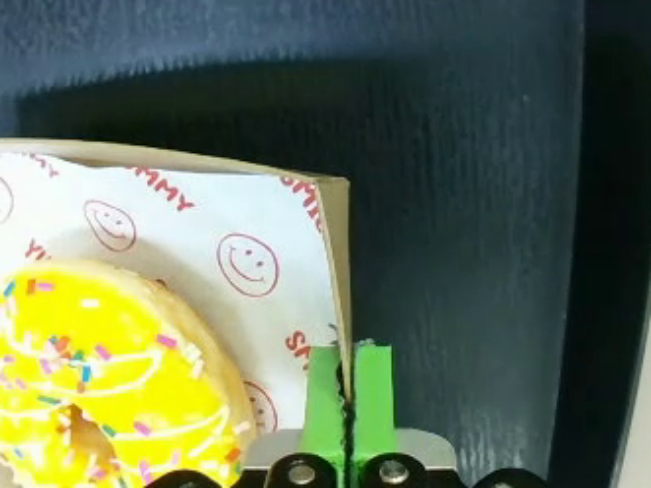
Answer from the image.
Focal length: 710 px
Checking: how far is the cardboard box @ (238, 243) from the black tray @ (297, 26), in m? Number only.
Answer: 0.076
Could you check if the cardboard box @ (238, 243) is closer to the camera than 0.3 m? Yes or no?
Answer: Yes.
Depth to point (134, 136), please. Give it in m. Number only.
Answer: 0.215
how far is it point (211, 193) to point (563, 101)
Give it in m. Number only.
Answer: 0.112
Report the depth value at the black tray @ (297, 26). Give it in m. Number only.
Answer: 0.200
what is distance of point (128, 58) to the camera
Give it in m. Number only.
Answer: 0.206
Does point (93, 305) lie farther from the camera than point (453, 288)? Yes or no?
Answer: No.
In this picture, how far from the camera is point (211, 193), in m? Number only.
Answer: 0.157
